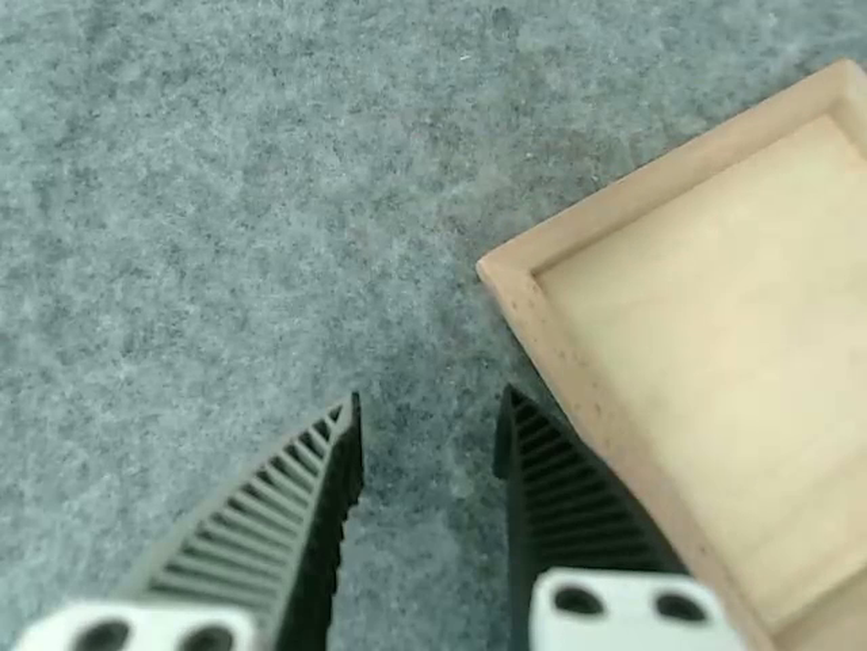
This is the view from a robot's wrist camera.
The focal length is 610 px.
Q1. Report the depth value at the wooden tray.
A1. About 160 millimetres.

